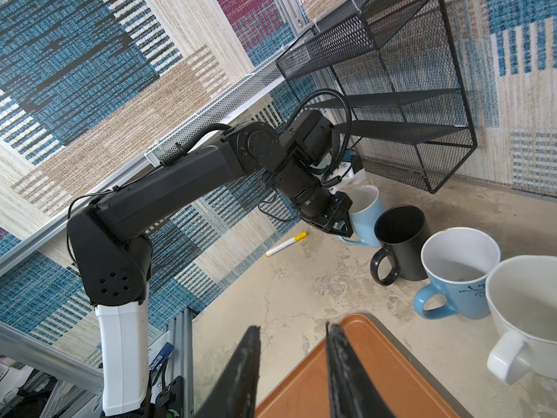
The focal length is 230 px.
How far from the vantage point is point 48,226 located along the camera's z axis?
0.569 meters

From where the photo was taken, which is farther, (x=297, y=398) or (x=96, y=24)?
(x=96, y=24)

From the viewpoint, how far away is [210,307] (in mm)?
695

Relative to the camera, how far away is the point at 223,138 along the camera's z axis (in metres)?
0.312

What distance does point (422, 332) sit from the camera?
13.23 inches

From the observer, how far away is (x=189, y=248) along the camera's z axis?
0.715m

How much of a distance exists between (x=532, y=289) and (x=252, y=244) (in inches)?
25.64

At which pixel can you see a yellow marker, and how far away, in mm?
(287, 244), 674 mm

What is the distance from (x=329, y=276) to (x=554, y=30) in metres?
0.479

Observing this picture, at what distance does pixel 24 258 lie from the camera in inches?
23.18

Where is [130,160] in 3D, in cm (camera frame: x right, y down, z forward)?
(-36.1, -11.3, 60.0)

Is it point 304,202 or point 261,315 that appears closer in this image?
point 304,202

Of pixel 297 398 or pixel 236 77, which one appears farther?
pixel 236 77

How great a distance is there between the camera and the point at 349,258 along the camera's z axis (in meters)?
0.514

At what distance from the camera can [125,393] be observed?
0.364 metres

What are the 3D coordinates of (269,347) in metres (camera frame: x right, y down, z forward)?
(-0.017, 0.263, 0.481)

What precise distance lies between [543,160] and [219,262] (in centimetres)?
77.4

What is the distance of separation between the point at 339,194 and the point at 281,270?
296 mm
